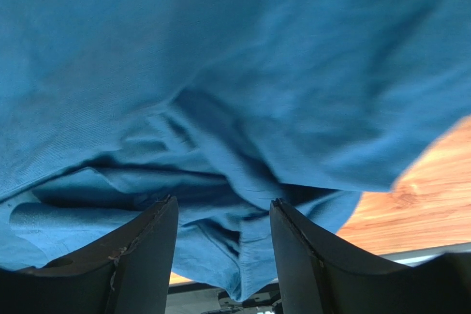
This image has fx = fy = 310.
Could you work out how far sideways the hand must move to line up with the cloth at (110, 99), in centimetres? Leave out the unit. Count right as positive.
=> -6.5
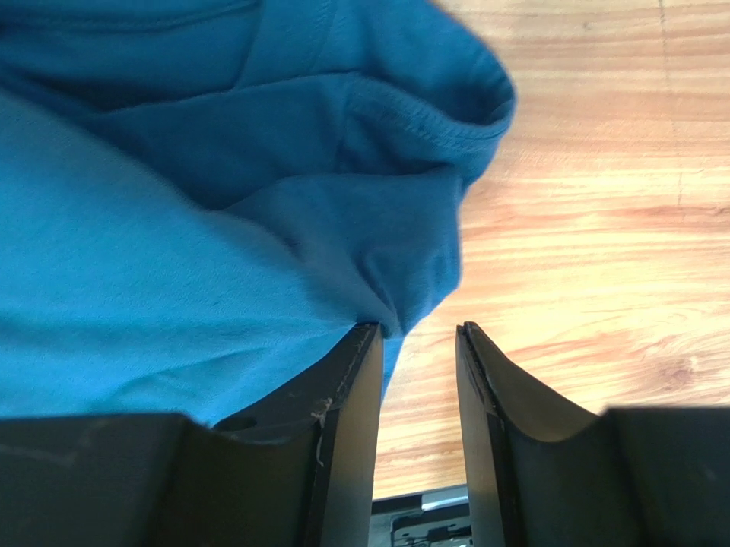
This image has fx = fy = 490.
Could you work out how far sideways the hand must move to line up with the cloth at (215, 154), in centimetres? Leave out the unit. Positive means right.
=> -6.6
